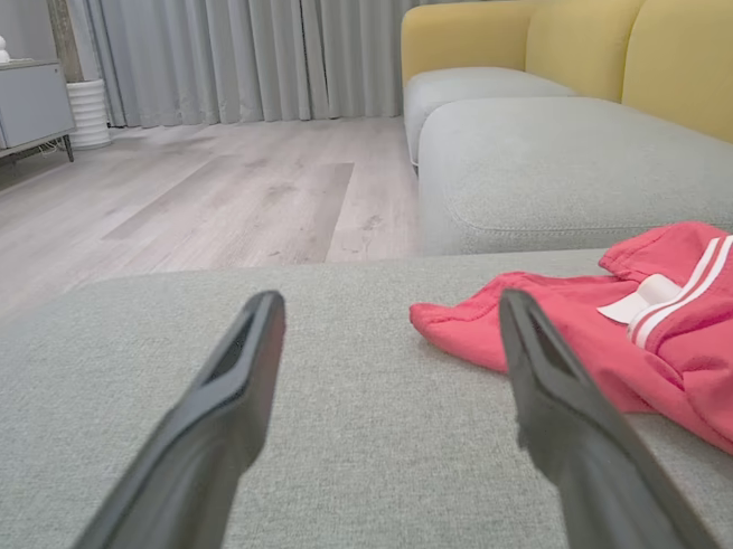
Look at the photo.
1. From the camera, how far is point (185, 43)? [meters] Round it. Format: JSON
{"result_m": 3.60}
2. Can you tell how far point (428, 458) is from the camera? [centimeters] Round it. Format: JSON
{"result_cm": 25}
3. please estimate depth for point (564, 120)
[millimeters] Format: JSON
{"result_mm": 1122}
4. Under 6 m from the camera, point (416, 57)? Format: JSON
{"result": true}
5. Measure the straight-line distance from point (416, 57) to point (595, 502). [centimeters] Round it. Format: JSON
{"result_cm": 301}
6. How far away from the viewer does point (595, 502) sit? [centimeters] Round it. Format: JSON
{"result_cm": 7}
